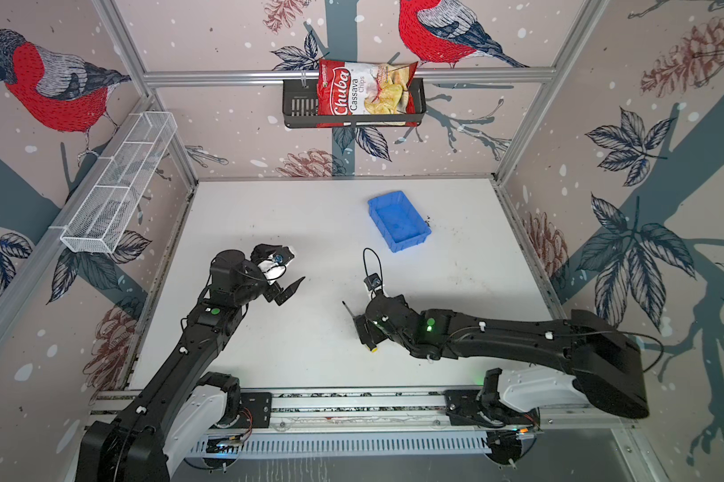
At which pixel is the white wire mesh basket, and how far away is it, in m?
(96, 225), 0.708 m
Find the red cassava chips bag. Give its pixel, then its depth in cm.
(343, 87), 89.2 cm
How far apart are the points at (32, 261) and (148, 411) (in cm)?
38.3
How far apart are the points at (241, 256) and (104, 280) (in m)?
0.43
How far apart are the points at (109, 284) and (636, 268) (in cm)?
124.8
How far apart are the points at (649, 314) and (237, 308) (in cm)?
86.5
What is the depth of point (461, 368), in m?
0.83
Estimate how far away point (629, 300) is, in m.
0.74
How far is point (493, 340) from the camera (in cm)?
51.5
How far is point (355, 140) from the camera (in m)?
1.16
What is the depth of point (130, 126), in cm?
86.9
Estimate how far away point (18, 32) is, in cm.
59.5
